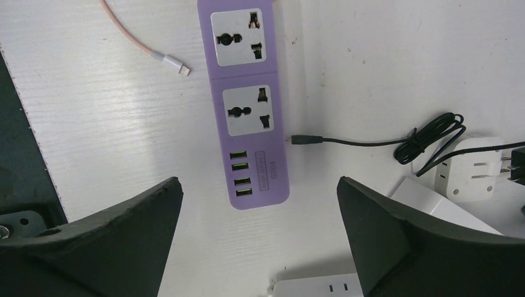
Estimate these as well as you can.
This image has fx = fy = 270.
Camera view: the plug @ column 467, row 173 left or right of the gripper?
Right.
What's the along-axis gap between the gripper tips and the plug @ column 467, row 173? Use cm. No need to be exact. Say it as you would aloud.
Six centimetres.
